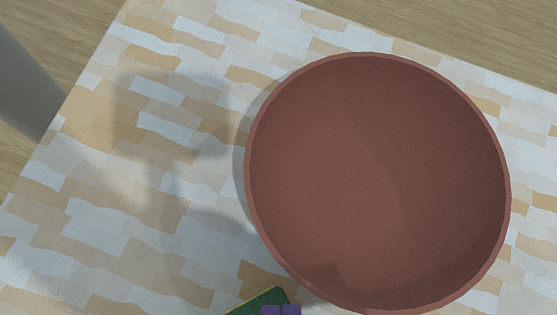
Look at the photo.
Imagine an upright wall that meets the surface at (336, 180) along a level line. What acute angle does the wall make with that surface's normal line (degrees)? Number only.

0

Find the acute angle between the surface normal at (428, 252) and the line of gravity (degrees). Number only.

47

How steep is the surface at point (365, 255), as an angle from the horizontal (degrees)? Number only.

35

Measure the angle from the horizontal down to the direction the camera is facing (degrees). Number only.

72

